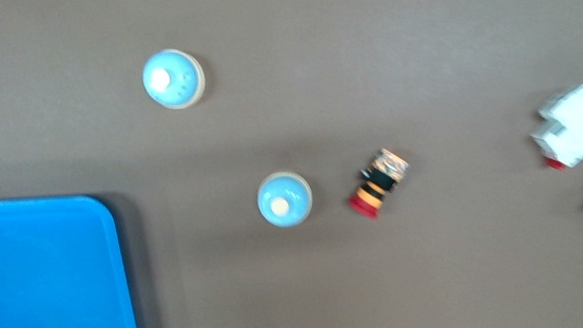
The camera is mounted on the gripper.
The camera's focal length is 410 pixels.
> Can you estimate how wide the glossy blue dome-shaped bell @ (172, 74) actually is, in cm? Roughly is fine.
6 centimeters
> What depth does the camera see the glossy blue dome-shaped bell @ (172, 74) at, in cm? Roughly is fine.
43 centimeters
